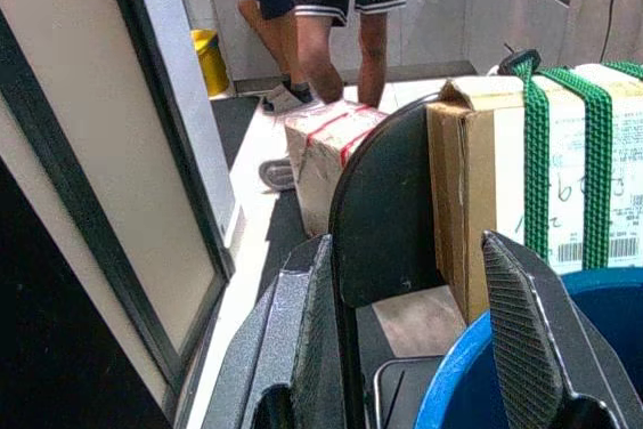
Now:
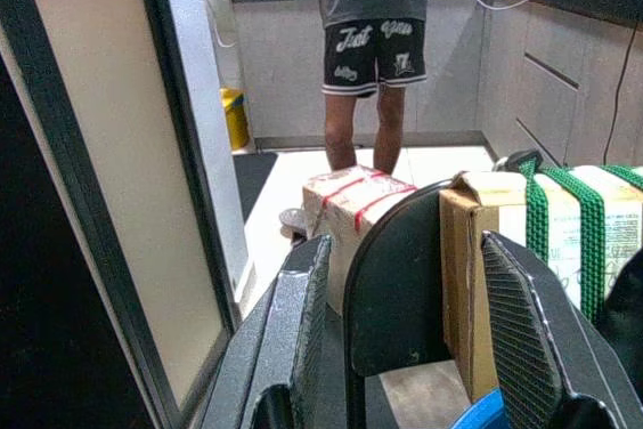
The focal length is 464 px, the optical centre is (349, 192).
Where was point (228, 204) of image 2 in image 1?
[209, 148]
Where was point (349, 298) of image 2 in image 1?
[334, 228]
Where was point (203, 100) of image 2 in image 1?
[169, 34]
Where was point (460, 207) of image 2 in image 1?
[449, 115]
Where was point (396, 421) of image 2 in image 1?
[391, 350]
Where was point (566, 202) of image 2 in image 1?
[568, 102]
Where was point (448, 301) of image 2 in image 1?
[440, 223]
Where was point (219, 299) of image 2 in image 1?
[209, 245]
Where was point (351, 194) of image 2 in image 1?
[335, 130]
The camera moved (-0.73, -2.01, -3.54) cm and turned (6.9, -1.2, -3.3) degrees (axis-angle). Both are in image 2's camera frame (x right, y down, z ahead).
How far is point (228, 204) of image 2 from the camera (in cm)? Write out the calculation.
In image 1: (209, 148)
Lens distortion: small
Without the rotation = (209, 148) rotated by (-6.9, 1.2, 3.3) degrees = (221, 196)
Parallax in y = 196 - 204 = -8 px, too small to triangulate
Depth ~ 112.0 cm
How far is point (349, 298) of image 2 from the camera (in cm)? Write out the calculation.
In image 1: (334, 228)
Lens distortion: small
Without the rotation = (334, 228) rotated by (-6.9, 1.2, 3.3) degrees = (340, 284)
Parallax in y = 284 - 298 = -14 px
Pixels from centre = 284 - 192 = 92 px
Depth = (focal length * move down - pixels from centre * move ahead) / parallax = (464 * (-2.01) - 92 * (-3.54)) / (-14) = (-932.64 - (-325.68)) / (-14) = -606.96 / (-14) = 43.4 cm
